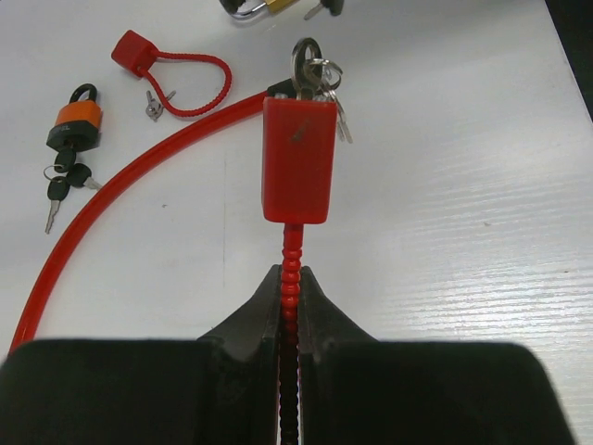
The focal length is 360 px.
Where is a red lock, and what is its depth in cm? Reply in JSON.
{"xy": [299, 127], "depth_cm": 8.5}
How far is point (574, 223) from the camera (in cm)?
19.4
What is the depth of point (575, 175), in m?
0.201
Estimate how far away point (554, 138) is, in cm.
21.1
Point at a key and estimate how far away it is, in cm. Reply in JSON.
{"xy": [58, 189], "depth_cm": 32.8}
